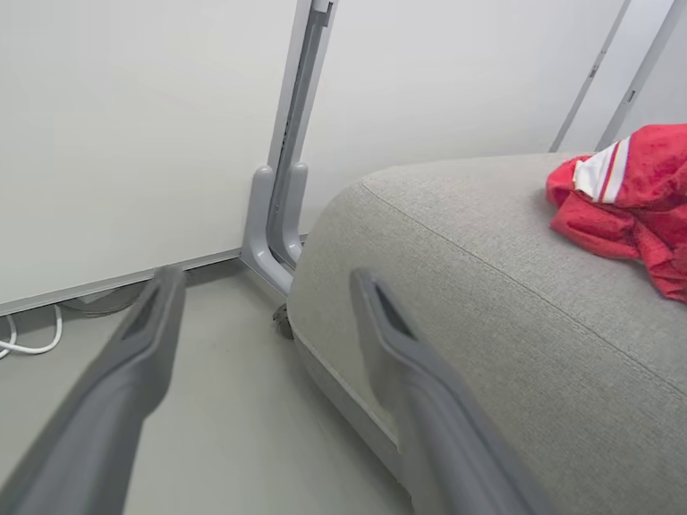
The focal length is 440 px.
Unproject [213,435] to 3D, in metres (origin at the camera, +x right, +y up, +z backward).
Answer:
(-0.166, -0.229, -0.544)

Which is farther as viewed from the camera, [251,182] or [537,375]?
[251,182]

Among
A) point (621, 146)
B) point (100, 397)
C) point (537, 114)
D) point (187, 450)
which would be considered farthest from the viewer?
point (537, 114)

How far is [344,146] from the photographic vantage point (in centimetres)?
82.8

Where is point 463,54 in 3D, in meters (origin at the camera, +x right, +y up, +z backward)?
(0.241, 0.410, -0.906)

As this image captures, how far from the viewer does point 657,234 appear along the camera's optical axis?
15.75 inches

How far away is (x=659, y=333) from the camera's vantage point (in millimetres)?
343

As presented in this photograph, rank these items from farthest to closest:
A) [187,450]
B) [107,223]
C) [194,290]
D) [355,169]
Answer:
1. [355,169]
2. [194,290]
3. [107,223]
4. [187,450]

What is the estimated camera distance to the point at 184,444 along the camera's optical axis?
0.52 m

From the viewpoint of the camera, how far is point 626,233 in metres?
0.41

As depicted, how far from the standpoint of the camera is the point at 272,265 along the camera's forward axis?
0.77 m

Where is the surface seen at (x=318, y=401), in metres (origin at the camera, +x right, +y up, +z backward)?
(-0.037, -0.210, -0.641)

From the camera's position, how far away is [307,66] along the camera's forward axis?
2.204 ft

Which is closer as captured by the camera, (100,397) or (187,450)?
(100,397)

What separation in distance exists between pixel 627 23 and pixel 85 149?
4.380ft

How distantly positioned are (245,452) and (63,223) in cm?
37.8

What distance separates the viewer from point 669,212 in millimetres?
388

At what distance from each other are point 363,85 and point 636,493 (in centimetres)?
67.0

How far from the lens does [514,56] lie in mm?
1033

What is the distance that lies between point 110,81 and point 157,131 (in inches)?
3.54

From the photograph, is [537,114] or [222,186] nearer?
[222,186]

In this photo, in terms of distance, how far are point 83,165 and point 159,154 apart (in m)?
0.10

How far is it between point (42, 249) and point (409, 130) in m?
0.72
